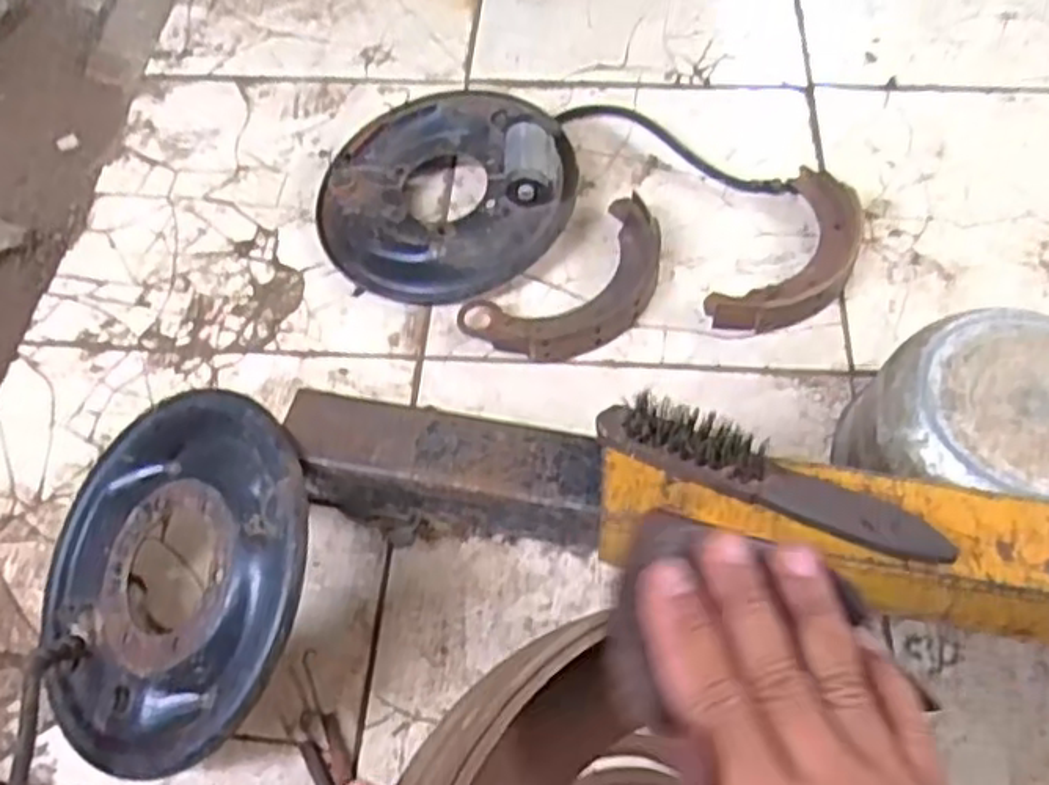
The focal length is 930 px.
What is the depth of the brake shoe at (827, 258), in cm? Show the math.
Opposite edges: (832, 175), (719, 328)
Real size parallel to the image plane ≈ 18.9 cm
Size in the image = √((832 − 719)² + (328 − 175)²) = 190 px
Distance = focal length × real size ÷ size in the image = 930 × 18.9 ÷ 190 = 92.5 cm
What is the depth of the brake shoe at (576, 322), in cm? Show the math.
Opposite edges: (461, 332), (646, 205)
Real size parallel to the image plane ≈ 22.1 cm
Size in the image = √((646 − 461)² + (332 − 205)²) = 224 px
Distance = focal length × real size ÷ size in the image = 930 × 22.1 ÷ 224 = 91.8 cm
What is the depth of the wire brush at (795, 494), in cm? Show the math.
Opposite edges: (600, 413), (955, 546)
Real size parallel to the image plane ≈ 24.6 cm
Size in the image = √((955 − 600)² + (546 − 413)²) = 379 px
Distance = focal length × real size ÷ size in the image = 930 × 24.6 ÷ 379 = 60.4 cm
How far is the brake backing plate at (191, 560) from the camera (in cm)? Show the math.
Opposite edges: (229, 390), (132, 781)
Real size parallel to the image plane ≈ 29.6 cm
Size in the image = √((229 − 132)² + (781 − 390)²) = 403 px
Distance = focal length × real size ÷ size in the image = 930 × 29.6 ÷ 403 = 68.3 cm
